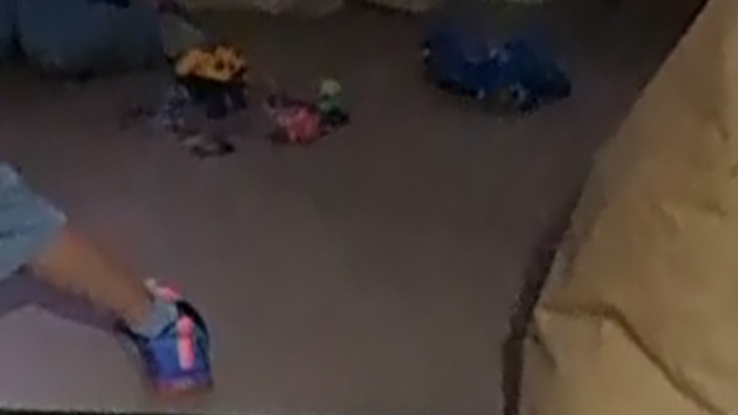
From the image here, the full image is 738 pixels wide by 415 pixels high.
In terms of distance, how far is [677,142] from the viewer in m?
1.517

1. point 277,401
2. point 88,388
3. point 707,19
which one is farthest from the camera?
point 277,401

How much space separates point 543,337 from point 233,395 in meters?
1.265

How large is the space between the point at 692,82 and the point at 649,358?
0.290 m

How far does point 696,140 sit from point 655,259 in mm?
131

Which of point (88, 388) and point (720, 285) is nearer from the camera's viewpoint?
point (720, 285)

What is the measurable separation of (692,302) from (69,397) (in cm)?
114.4

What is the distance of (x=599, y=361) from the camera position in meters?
1.542

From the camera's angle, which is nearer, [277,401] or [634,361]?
[634,361]

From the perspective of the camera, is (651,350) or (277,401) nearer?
(651,350)

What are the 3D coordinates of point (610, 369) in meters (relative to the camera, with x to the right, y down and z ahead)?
(0.253, 0.170, 1.536)

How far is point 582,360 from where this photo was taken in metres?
1.546

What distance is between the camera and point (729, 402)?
5.042 feet

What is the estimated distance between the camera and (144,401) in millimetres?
2384

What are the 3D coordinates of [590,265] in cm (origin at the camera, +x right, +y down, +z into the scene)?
(23.0, 6.0, 152.8)

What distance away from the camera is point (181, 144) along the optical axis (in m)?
2.727

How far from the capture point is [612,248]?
152.9cm

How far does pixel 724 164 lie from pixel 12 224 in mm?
802

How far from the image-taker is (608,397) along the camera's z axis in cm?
154.0

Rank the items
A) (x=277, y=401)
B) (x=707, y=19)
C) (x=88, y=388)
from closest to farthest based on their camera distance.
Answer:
(x=707, y=19)
(x=88, y=388)
(x=277, y=401)

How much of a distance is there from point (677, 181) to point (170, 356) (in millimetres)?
641

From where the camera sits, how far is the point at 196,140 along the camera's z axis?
275.2 cm

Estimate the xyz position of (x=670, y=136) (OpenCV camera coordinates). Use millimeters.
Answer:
(311, -73, 1515)
